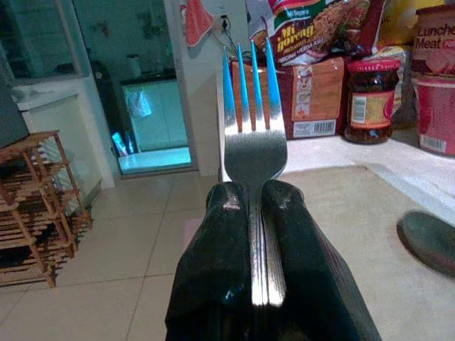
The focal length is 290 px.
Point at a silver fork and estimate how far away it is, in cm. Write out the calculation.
Position in the image: (254, 153)
Edge pixels: (227, 173), (280, 172)
Span in pixels = √((280 - 227)² + (173 - 172)²) = 53 px
Actual span ≈ 2.0 cm
Distance from the camera = focal length · actual span / span in pixels = 290 · 2.0 / 53 = 10.9 cm
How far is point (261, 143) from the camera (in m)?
0.120
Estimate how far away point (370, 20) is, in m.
0.382
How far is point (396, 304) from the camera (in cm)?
16.5
